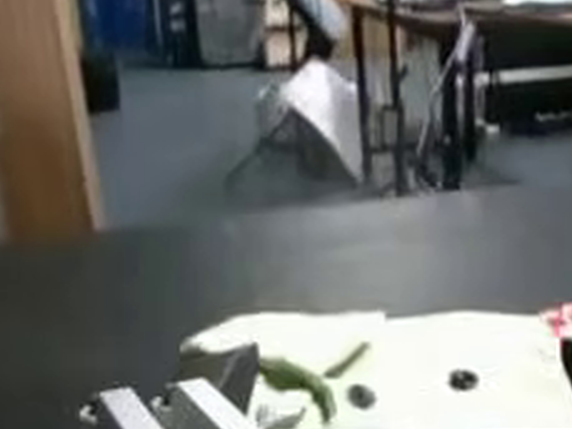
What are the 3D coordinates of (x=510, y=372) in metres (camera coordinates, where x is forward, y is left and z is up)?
(0.412, -0.115, -0.080)

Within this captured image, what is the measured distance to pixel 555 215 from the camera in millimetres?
630

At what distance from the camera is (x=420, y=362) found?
1.389ft

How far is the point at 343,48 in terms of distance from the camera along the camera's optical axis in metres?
4.13

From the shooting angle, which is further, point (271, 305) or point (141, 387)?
point (271, 305)

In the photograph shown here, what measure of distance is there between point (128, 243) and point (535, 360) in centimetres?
34.1

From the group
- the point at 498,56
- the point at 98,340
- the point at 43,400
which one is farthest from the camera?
the point at 498,56

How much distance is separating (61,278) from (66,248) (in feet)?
0.20

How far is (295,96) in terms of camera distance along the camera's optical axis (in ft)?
10.90

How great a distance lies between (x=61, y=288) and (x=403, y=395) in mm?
282

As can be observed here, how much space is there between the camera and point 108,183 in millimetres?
3697

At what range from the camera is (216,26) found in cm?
626.3

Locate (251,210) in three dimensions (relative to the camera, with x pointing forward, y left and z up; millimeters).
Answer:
(3197, 125, 18)

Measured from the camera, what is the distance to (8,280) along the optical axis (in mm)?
601

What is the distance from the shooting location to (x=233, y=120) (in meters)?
4.68

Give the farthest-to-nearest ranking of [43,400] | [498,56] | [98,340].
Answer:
[498,56]
[98,340]
[43,400]

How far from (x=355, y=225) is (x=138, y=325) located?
7.91 inches

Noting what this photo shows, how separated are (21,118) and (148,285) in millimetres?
700

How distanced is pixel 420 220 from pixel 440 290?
0.405ft

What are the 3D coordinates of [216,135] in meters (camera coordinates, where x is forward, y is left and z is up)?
(4.392, 0.357, 0.419)

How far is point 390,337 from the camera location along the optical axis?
1.471 ft

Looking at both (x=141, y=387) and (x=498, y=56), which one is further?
(x=498, y=56)

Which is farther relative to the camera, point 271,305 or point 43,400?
point 271,305
